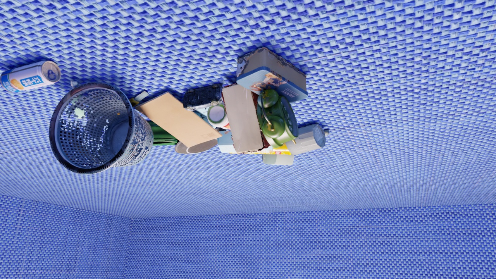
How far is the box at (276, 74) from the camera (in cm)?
80.0
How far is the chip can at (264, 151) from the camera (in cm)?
120.8
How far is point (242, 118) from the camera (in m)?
0.812
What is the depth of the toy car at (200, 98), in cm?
90.2
